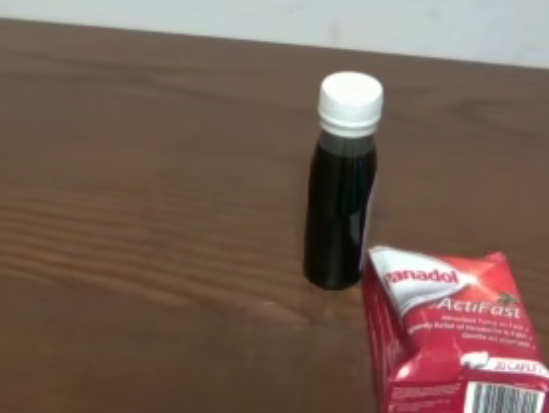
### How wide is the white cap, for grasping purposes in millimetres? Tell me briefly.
Roughly 29 mm.

